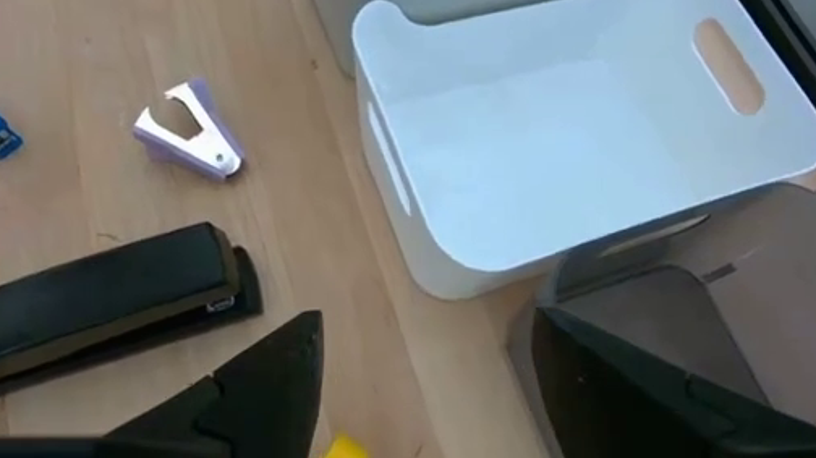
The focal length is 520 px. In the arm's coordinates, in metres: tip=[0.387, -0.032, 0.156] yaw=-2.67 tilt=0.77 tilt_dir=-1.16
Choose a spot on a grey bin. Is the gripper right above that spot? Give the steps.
Grey bin: pixel (742, 290)
Going straight down, the gripper lands at: (377, 402)
Offset right in the image ≈ 0.190 m
Offset up in the image ≈ 0.056 m
Image right, in the arm's axes = (cos(yaw), sin(yaw)) = (cos(-2.67), sin(-2.67)) = (-0.891, -0.454)
Image up, in the arm's axes = (-sin(yaw), cos(yaw)) = (0.454, -0.891)
Move = offset right · image right + offset up · image up = 0.190 · (-0.891, -0.454) + 0.056 · (0.454, -0.891) = (-0.144, -0.136) m
Goal = tip + move = (0.387, -0.032) + (-0.144, -0.136) = (0.243, -0.168) m
Distance to move = √((-0.144)² + (-0.136)²) = 0.198 m
Lined up (within 0.02 m)? 0.198 ≥ 0.02, so no
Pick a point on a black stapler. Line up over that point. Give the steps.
Black stapler: pixel (164, 287)
Going straight down, the gripper lands at: (377, 402)
Offset right in the image ≈ -0.090 m
Offset up in the image ≈ 0.038 m
Image right, in the arm's axes = (cos(yaw), sin(yaw)) = (cos(-2.67), sin(-2.67)) = (-0.891, -0.454)
Image up, in the arm's axes = (-sin(yaw), cos(yaw)) = (0.454, -0.891)
Move = offset right · image right + offset up · image up = -0.090 · (-0.891, -0.454) + 0.038 · (0.454, -0.891) = (0.097, 0.007) m
Goal = tip + move = (0.387, -0.032) + (0.097, 0.007) = (0.484, -0.025) m
Distance to move = √(0.097² + 0.007²) = 0.097 m
Lined up before moving (within 0.02 m)? 0.097 ≥ 0.02, so no
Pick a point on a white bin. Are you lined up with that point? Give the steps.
White bin: pixel (559, 131)
Going straight down, the gripper lands at: (377, 402)
Offset right in the image ≈ 0.111 m
Offset up in the image ≈ 0.159 m
Image right, in the arm's axes = (cos(yaw), sin(yaw)) = (cos(-2.67), sin(-2.67)) = (-0.891, -0.454)
Image up, in the arm's axes = (-sin(yaw), cos(yaw)) = (0.454, -0.891)
Move = offset right · image right + offset up · image up = 0.111 · (-0.891, -0.454) + 0.159 · (0.454, -0.891) = (-0.027, -0.192) m
Goal = tip + move = (0.387, -0.032) + (-0.027, -0.192) = (0.360, -0.224) m
Distance to move = √((-0.027)² + (-0.192)²) = 0.194 m
Lined up (within 0.02 m)? 0.194 ≥ 0.02, so no
